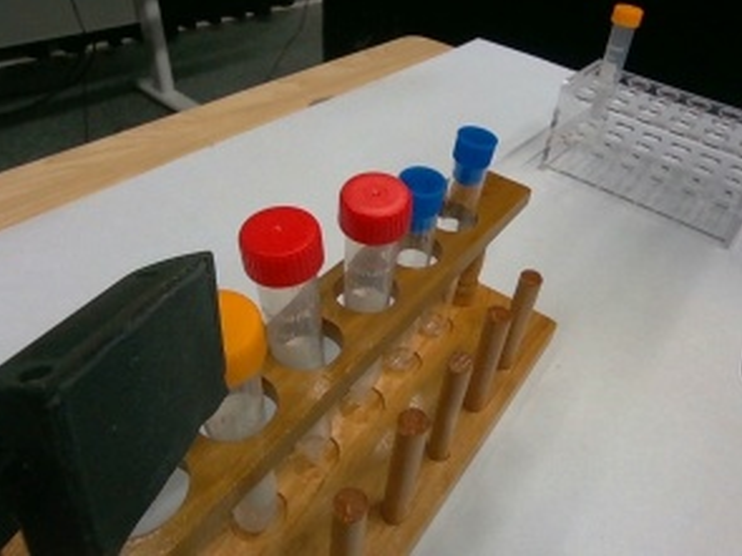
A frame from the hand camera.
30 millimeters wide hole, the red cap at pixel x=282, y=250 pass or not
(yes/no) Yes
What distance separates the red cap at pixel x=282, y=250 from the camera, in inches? ~5.2 inches
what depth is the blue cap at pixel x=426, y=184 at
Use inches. ~7.2 inches
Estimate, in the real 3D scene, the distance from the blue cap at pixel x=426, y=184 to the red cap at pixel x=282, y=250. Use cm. ~6.5 centimeters
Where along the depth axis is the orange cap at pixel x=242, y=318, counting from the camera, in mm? ~129 millimeters
